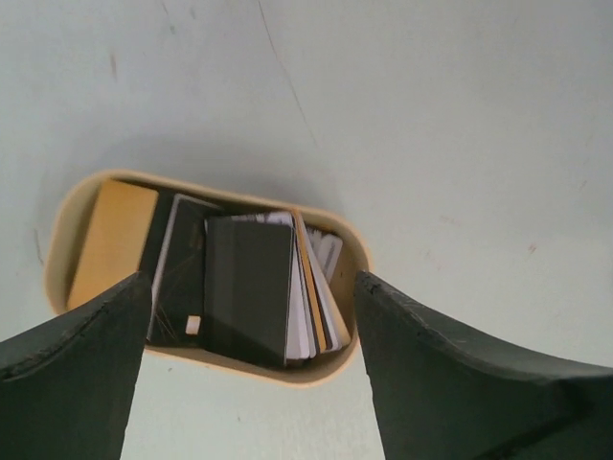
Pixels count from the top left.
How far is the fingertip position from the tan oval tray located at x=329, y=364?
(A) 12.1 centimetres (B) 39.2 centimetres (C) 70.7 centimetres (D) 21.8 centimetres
A
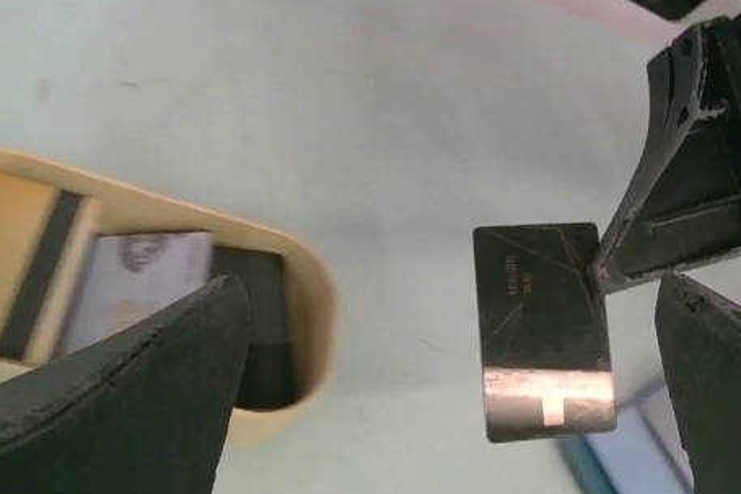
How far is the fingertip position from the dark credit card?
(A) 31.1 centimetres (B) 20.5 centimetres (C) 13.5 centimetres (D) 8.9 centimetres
C
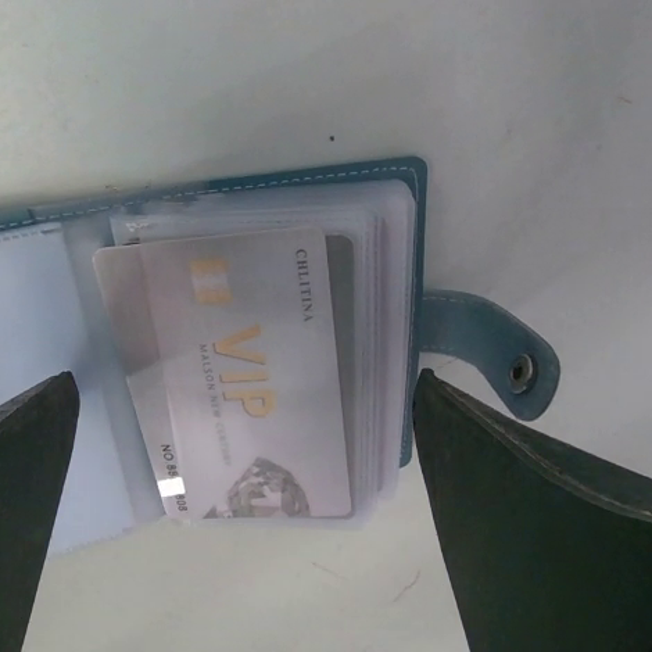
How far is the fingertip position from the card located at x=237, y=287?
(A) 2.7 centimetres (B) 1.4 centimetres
A
